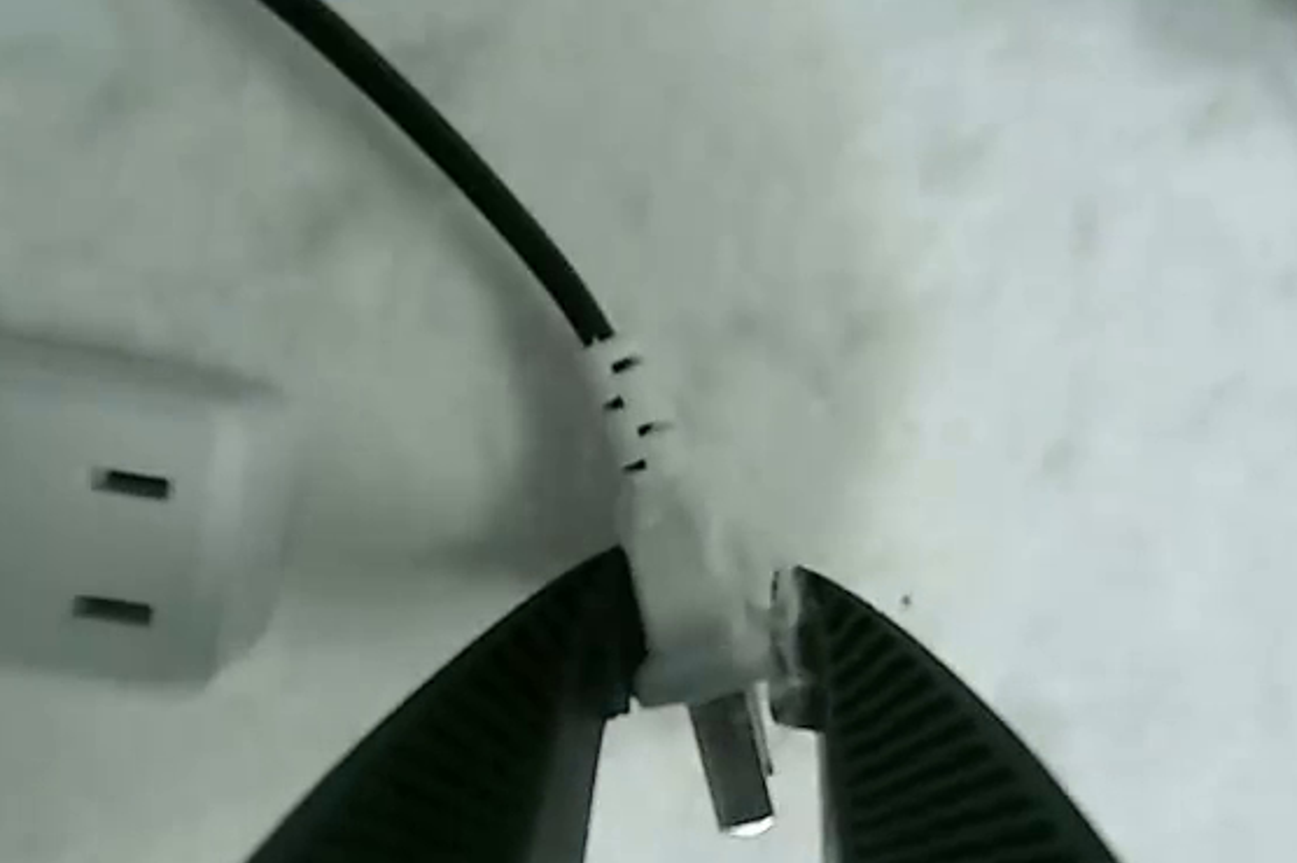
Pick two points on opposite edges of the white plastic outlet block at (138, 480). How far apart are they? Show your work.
Physical span ≈ 3.4 cm
Edges: (138, 355), (138, 679)
Span in the image = 679 − 355 = 324 px
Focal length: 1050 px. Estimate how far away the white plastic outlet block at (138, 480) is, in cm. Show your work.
Depth = focal length × physical span / span in the image = 1050 × 3.4 / 324 = 11.0 cm
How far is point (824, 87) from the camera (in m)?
0.12
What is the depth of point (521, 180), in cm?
11.7
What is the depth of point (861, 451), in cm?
12.8
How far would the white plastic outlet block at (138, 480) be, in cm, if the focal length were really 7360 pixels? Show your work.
Depth = focal length × physical span / span in the image = 7360 × 3.4 / 324 = 77.2 cm
